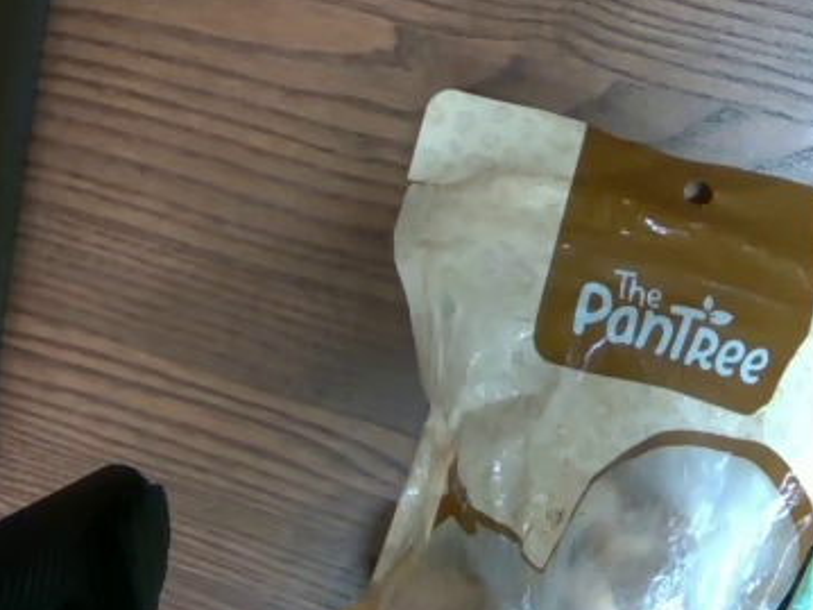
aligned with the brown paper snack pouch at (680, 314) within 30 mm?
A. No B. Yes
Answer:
A. No
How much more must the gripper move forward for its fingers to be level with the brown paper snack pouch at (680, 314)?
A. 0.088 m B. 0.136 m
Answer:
A. 0.088 m
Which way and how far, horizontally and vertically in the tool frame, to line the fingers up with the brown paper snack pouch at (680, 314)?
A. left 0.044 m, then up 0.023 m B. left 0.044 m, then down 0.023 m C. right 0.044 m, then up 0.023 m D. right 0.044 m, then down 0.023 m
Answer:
D. right 0.044 m, then down 0.023 m
